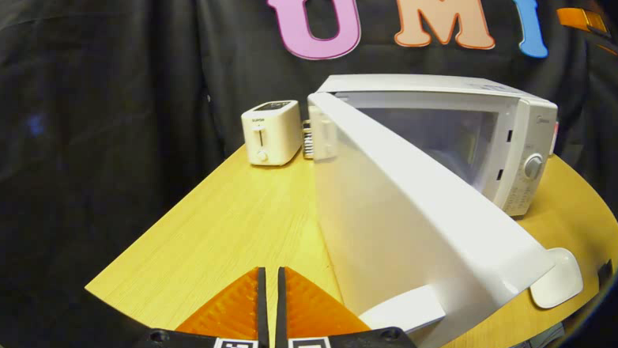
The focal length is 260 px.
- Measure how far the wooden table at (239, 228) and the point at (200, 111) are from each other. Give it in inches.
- 24 in.
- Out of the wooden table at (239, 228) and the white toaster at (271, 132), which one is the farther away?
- The white toaster.
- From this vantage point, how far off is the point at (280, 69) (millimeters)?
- 806 mm.
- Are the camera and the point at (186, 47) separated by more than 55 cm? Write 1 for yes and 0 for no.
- 1
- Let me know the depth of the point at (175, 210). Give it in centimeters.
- 51 cm.
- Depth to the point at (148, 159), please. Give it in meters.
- 0.62 m.
